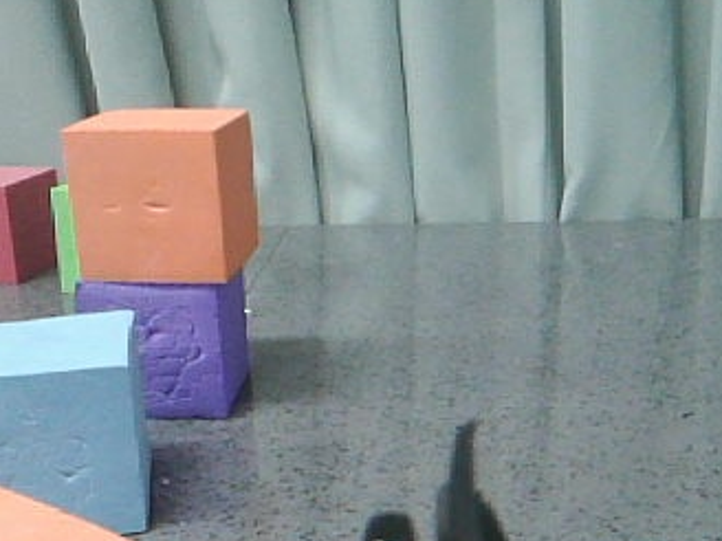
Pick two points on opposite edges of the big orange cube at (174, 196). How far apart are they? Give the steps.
Actual span ≈ 7.4 cm
Endpoints: (74, 200), (254, 193)
Apparent span = √((254 - 74)² + (200 - 193)²) = 180 px
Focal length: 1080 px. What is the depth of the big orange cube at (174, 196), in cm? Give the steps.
Distance = focal length × actual span / apparent span = 1080 × 7.4 / 180 = 44.4 cm
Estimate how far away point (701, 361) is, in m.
0.505
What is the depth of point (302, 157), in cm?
77.2
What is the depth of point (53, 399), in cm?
34.7
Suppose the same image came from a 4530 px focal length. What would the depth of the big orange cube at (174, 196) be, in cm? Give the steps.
Distance = focal length × actual span / apparent span = 4530 × 7.4 / 180 = 186.2 cm
